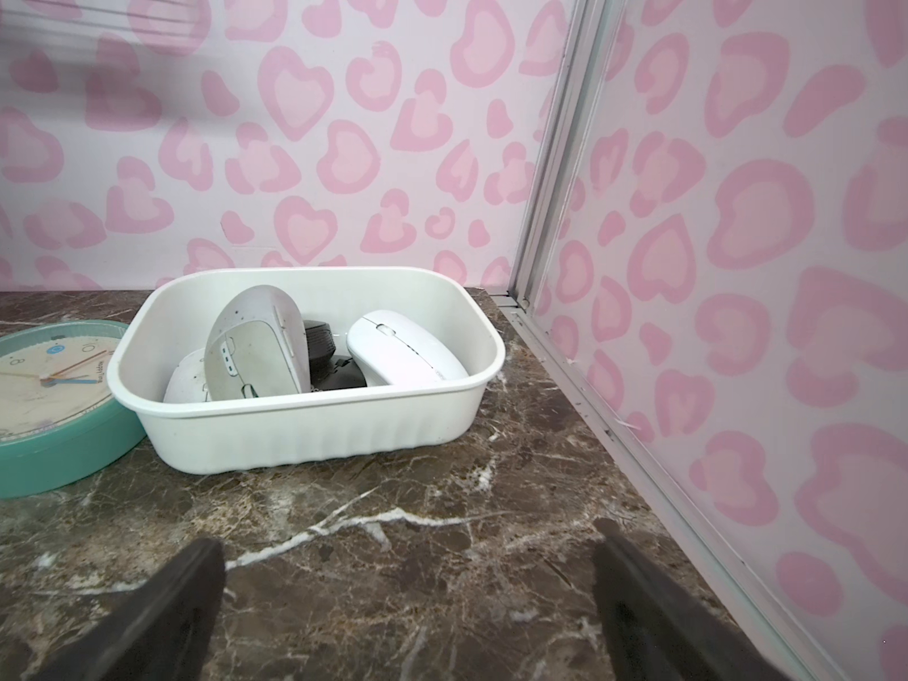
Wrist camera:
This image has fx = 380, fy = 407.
Operator: Measure the white storage box near (268, 431) for me, longest side. Use cm. Tell me briefly.
Robot: Around 24.0 centimetres, longest side.
